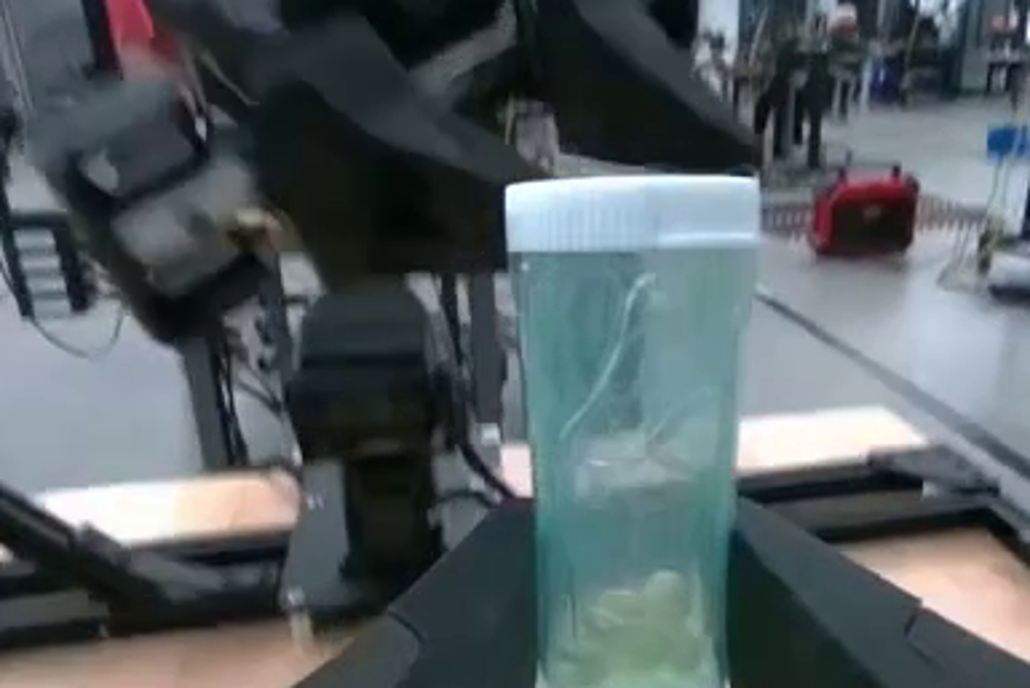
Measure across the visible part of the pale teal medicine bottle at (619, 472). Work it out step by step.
Physical size ~ 2.1 cm
Endpoints: (531, 472), (734, 472)
Size in the image = 734 - 531 = 203 px
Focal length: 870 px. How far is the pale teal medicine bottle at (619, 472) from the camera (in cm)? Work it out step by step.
Distance from the camera = focal length * physical size / size in the image = 870 * 2.1 / 203 = 9.0 cm
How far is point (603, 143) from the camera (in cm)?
21.7
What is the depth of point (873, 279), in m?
4.250
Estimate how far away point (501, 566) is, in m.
0.085
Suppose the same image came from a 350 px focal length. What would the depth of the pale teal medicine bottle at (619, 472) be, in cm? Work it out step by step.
Distance from the camera = focal length * physical size / size in the image = 350 * 2.1 / 203 = 3.6 cm
